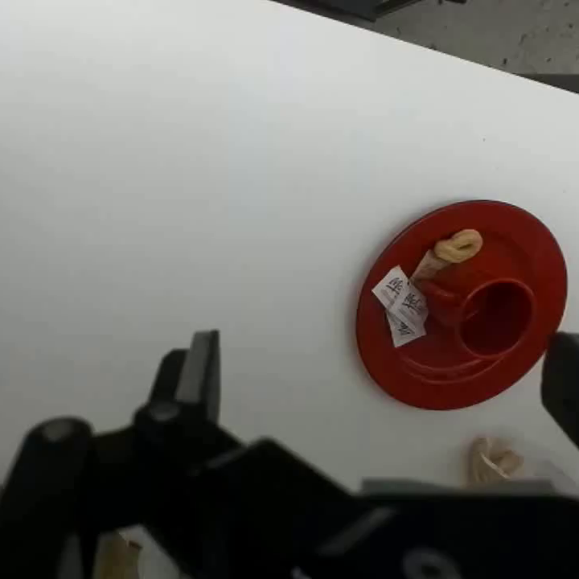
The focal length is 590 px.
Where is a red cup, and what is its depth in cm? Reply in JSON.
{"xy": [479, 302], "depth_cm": 68.2}
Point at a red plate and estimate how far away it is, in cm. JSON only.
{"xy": [429, 376], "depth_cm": 70.6}
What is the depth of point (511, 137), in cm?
62.8
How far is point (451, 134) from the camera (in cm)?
61.6
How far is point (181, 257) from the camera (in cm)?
60.7
